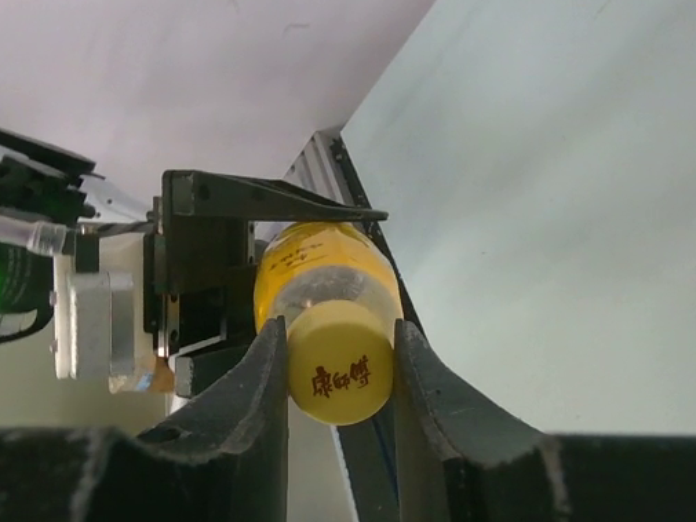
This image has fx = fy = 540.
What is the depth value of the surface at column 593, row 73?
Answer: 46.0 cm
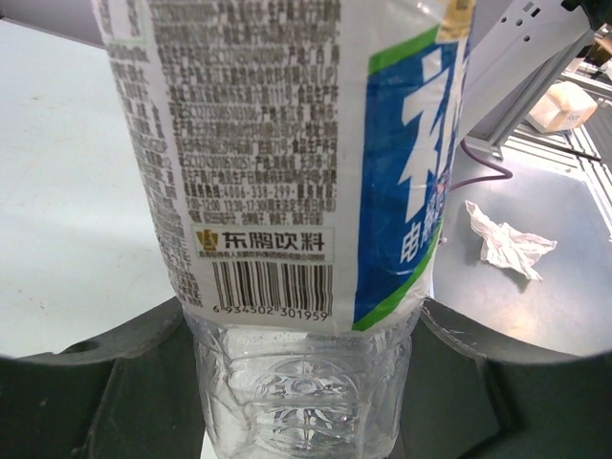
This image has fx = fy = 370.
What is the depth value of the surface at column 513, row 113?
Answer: 71.6 cm
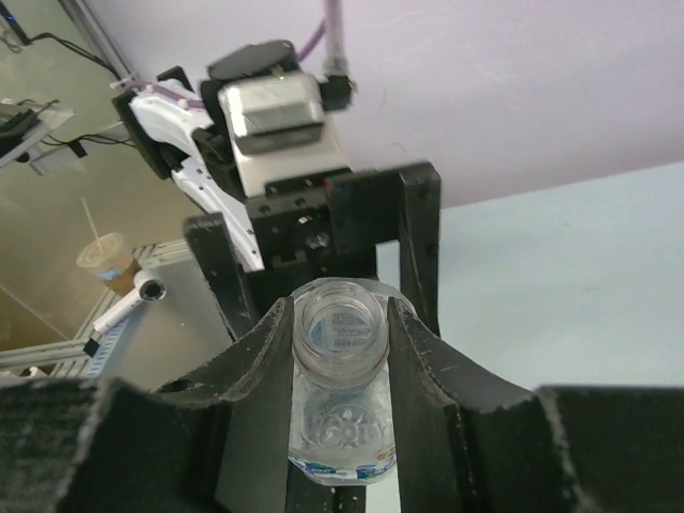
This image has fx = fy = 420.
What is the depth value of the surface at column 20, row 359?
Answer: 82.5 cm
